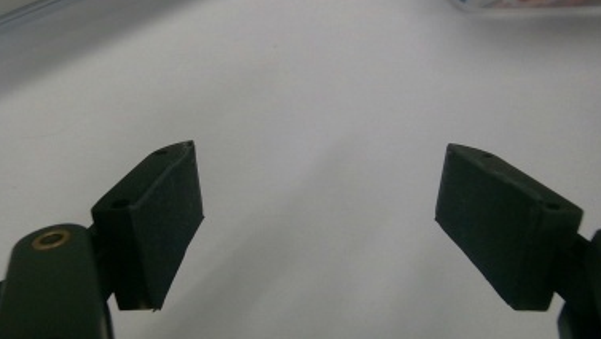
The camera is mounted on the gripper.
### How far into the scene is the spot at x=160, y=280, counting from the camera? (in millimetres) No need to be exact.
80 mm

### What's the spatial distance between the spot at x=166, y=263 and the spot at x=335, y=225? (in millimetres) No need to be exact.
86 mm

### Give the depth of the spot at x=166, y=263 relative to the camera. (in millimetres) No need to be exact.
83 mm

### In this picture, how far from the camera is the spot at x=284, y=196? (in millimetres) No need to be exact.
159 mm

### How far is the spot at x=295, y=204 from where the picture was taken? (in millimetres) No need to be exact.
157 mm

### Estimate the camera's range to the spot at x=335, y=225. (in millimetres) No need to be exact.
155 mm

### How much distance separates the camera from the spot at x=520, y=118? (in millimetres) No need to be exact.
197 mm

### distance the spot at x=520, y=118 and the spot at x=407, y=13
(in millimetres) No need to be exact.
96 mm

